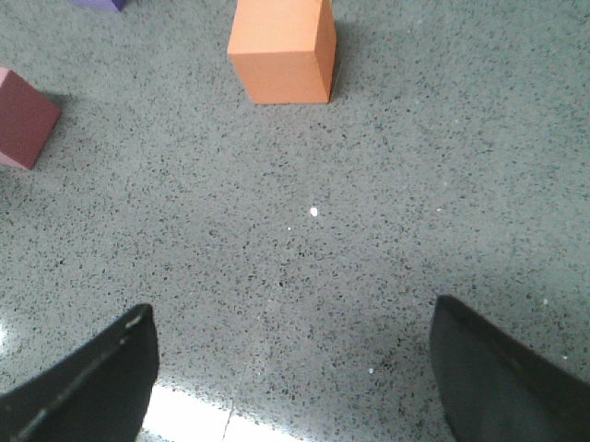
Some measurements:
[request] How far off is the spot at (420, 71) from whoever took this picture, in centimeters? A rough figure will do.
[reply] 34 cm, roughly.
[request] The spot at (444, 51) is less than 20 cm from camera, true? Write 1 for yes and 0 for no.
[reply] 0
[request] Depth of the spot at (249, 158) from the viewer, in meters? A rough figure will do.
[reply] Estimated at 0.35 m.
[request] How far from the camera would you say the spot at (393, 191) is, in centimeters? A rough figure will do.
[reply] Approximately 31 cm.
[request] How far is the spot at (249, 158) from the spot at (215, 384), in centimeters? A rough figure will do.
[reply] 16 cm or so.
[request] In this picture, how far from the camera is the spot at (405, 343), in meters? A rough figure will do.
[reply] Roughly 0.28 m.
